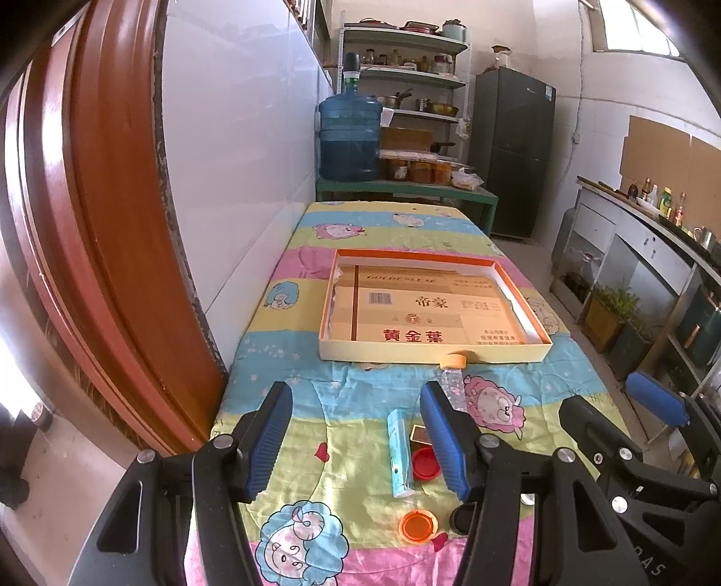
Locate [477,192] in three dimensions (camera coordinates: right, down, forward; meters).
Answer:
(0.554, -0.562, 1.100)

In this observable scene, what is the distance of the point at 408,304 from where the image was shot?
1.296ft

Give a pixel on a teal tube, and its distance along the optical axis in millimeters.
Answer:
(399, 450), 218 millimeters

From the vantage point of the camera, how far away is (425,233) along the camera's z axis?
64.5 centimetres

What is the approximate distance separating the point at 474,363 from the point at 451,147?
88.45 inches

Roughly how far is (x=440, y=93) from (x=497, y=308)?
7.878 ft

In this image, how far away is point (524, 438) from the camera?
23.1 cm

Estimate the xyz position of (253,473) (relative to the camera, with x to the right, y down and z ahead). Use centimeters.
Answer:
(-3.0, 4.6, 6.7)

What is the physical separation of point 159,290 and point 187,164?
0.379 ft

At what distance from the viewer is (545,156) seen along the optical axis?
63.11 inches

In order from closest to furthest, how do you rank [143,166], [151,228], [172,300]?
1. [143,166]
2. [151,228]
3. [172,300]

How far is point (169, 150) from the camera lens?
6.16 inches

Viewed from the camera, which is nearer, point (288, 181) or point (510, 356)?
point (510, 356)

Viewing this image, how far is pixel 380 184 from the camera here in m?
1.058

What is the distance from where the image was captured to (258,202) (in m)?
0.392

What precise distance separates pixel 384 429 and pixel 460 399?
0.082m

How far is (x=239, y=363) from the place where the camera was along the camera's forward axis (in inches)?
12.08

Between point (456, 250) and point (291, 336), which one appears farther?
point (456, 250)
